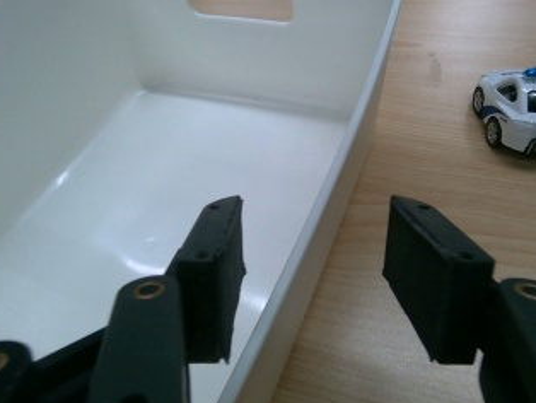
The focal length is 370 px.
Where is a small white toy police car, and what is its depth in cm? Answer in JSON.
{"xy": [531, 108], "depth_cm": 18.6}
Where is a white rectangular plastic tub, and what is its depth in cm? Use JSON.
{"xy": [118, 111], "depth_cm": 26.6}
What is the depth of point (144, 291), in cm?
7.1
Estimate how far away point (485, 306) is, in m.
0.073
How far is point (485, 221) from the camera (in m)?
0.184
